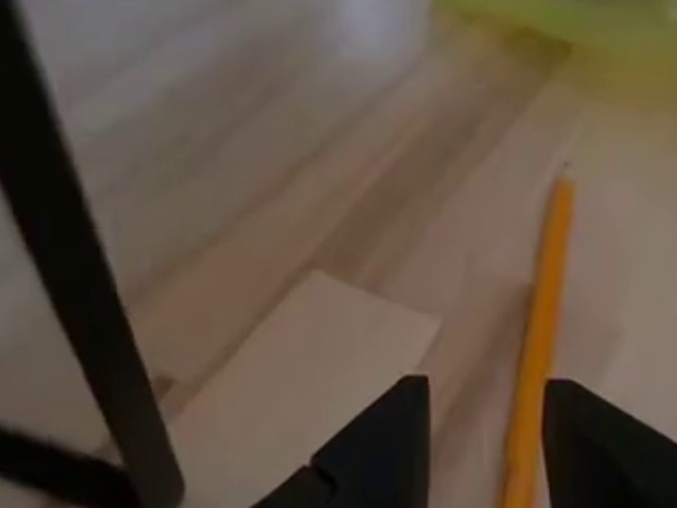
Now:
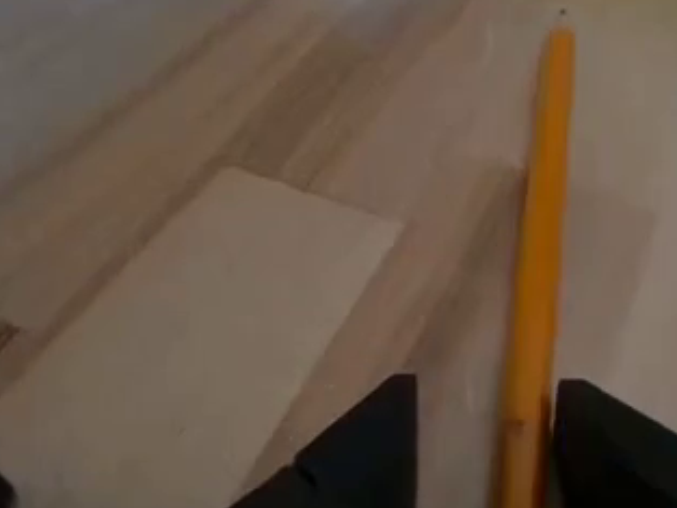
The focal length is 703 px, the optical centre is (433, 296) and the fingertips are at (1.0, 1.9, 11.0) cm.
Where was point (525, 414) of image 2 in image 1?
[522, 462]
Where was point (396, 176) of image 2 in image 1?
[437, 285]
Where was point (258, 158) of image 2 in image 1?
[337, 264]
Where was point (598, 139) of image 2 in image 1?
[586, 267]
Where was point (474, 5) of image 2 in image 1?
[499, 150]
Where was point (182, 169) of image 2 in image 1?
[285, 268]
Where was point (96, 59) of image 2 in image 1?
[219, 176]
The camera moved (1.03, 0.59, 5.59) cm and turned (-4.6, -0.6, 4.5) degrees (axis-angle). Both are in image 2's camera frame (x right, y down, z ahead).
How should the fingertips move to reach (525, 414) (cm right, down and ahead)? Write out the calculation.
Same point in image 1: (522, 462)
Lens distortion: small, but the parallax is too slight for a reliable depth
Estimated depth ≈ 11.1 cm
Right of the camera = (x - centre x) * depth / focal length = (525 - 433) * 11.1 / 703 = 1.5 cm
Down from the camera = (y - centre y) * depth / focal length = (414 - 296) * 11.1 / 703 = 1.9 cm
From the fingertips = (right, down, depth) - fingertips = (1.5, 1.9, 11.1) - (1.0, 1.9, 11.0) = (0.5, 0.0, 0.1) cm
Between the fingers? yes
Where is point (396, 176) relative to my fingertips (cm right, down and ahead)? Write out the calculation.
Same point in image 1: (437, 285)
Lens distortion: small
Without the rotation = (437, 285) rotated by (4.6, 0.6, -4.5) degrees = (441, 228)
Disparity in y = 228 - 176 = 52 px
Pixels from centre = 228 - 296 = -68 px
Depth = (focal length * move down - pixels from centre * move ahead) / disparity = (703 * 0.59 - (-68) * 5.59) / 52 = (414.77 - (-380.12)) / 52 = 794.89 / 52 = 15.3 cm
Right of the camera = (x - centre x) * depth / focal length = (396 - 433) * 15.3 / 703 = -0.8 cm
Down from the camera = (y - centre y) * depth / focal length = (176 - 296) * 15.3 / 703 = -2.6 cm
From the fingertips = (right, down, depth) - fingertips = (-0.8, -2.6, 15.3) - (1.0, 1.9, 11.0) = (-1.8, -4.5, 4.3) cm
Between the fingers? no
